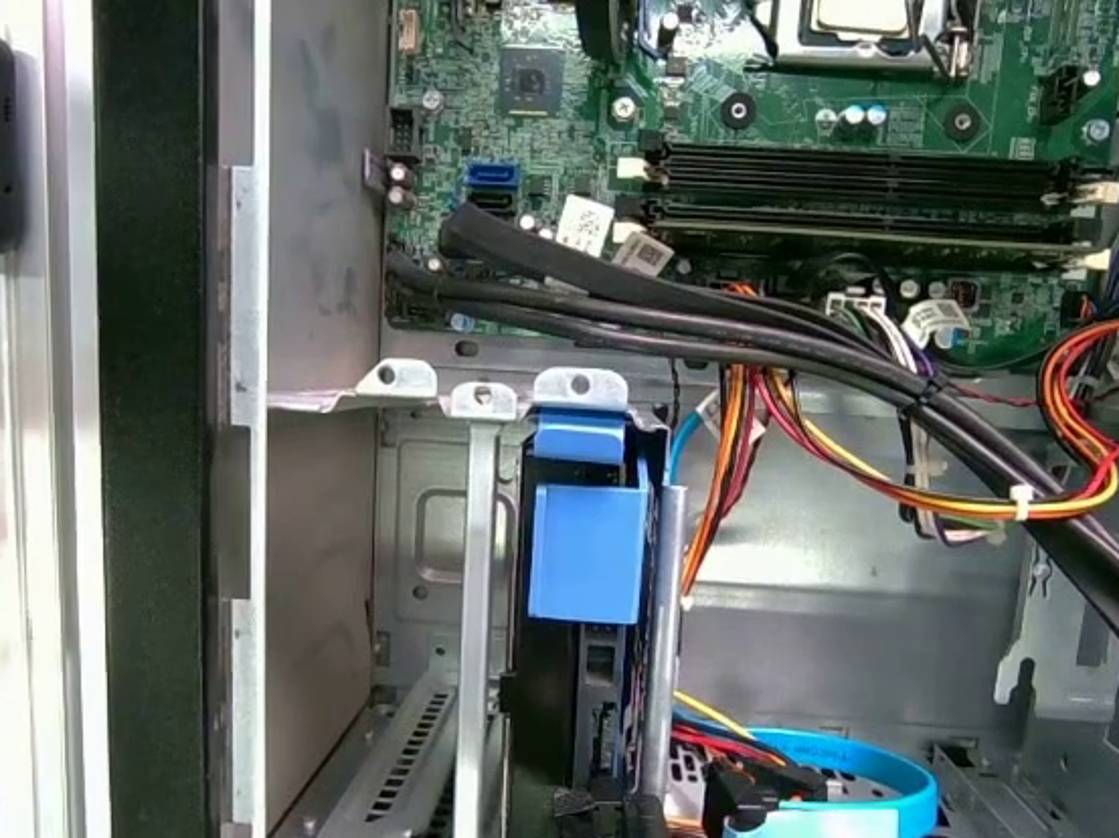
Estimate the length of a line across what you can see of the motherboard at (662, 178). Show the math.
Actual size ≈ 23.6 cm
Opposite edges: (389, 178), (1115, 178)
Size in pixels = 1115 - 389 = 726 px
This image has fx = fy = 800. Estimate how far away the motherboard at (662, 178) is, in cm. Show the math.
Distance from the camera = focal length · actual size / size in pixels = 800 · 23.6 / 726 = 26.0 cm
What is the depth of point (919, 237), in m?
0.243
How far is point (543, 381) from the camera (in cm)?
14.7
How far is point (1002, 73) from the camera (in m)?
0.263
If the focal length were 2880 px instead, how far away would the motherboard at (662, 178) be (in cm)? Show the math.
Distance from the camera = focal length · actual size / size in pixels = 2880 · 23.6 / 726 = 93.6 cm
